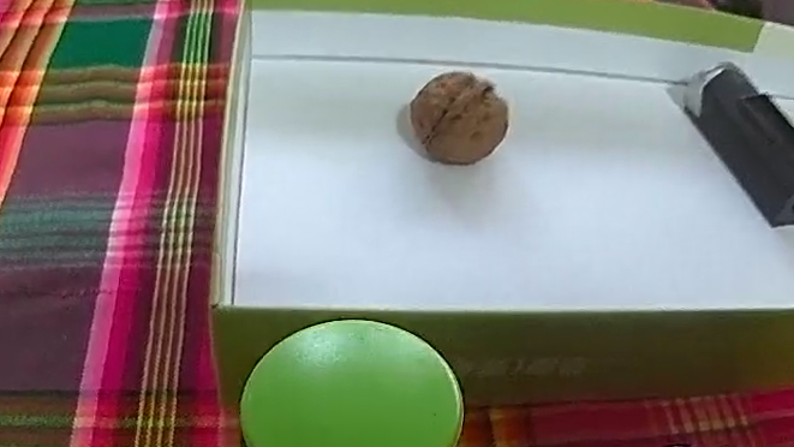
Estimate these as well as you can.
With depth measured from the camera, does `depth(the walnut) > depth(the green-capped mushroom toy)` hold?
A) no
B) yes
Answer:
B
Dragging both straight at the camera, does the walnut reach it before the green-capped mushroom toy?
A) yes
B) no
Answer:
B
